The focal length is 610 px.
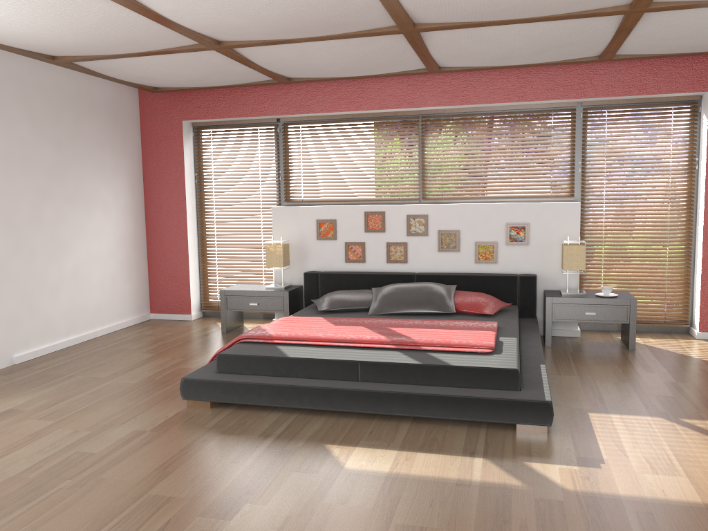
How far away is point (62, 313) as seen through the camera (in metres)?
5.40

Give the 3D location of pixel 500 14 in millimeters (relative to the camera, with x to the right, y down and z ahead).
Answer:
(874, -1502, 3664)

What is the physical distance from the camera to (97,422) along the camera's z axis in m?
3.56

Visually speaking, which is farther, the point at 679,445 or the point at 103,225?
the point at 103,225

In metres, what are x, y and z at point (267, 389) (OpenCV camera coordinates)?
(-0.51, 0.73, 3.62)

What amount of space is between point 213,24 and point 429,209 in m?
2.67

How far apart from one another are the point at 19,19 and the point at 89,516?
2.83 meters

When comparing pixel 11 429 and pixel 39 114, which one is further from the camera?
pixel 39 114

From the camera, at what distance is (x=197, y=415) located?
143 inches

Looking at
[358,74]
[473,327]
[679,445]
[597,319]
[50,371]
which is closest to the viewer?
[679,445]

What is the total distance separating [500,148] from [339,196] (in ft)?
5.36

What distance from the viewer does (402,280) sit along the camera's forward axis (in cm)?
566

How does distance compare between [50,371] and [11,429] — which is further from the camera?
[50,371]

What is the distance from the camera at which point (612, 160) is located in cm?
551

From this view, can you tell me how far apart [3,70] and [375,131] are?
126 inches

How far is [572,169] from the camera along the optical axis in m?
5.61

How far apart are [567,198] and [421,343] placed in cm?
260

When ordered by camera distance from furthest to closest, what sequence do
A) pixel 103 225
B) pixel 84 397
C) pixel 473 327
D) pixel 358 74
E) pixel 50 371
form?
pixel 103 225
pixel 358 74
pixel 50 371
pixel 473 327
pixel 84 397

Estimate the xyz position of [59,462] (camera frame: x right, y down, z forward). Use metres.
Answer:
(-1.44, 0.97, 3.01)

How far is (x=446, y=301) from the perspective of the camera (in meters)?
5.01

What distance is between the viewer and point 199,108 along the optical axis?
629 centimetres

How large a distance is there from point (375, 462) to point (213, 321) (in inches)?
153

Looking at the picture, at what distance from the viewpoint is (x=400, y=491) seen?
265cm
